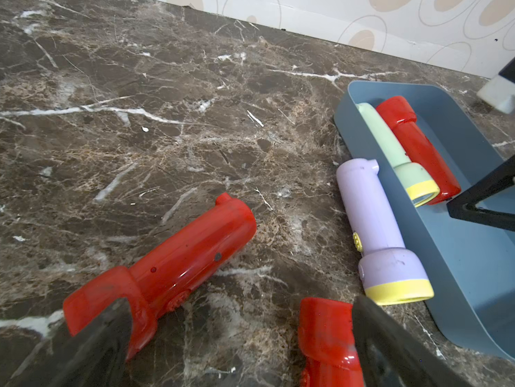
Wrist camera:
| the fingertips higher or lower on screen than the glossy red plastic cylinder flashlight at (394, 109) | lower |
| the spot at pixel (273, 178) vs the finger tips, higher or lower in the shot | higher |
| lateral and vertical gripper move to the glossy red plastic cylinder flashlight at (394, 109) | right by 18 cm and up by 3 cm |
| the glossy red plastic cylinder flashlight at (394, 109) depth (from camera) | 28 cm |
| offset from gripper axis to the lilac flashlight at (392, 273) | right by 11 cm and down by 5 cm |
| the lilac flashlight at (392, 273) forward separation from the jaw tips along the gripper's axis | 6 cm |
